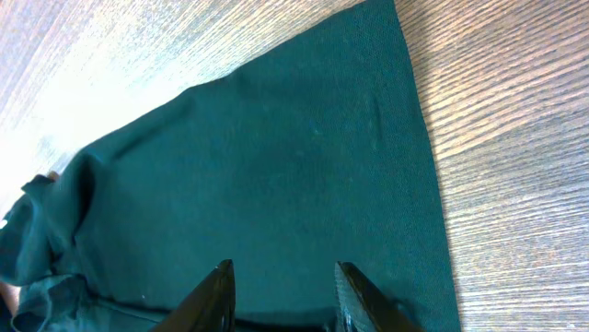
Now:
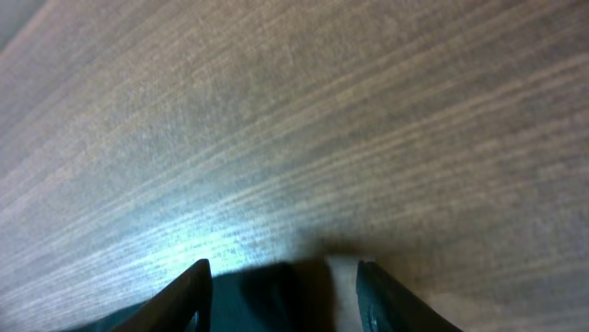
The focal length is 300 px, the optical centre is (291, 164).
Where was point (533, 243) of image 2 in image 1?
out of view
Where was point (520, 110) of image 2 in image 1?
out of view
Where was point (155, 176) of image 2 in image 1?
out of view
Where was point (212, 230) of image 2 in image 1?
[254, 10]
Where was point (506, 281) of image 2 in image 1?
out of view
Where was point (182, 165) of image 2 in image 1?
out of view
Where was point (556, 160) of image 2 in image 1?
out of view
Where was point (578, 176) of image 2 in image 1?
out of view
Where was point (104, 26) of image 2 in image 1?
out of view
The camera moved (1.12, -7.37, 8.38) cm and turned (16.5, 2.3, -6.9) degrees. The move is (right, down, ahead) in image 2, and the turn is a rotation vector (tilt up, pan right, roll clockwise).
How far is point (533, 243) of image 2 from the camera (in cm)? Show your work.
Same point in image 1: out of view, so can't triangulate
Estimated depth: about 8.2 cm
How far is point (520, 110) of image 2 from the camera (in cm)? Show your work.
Same point in image 1: out of view, so can't triangulate
Estimated depth: about 8.9 cm
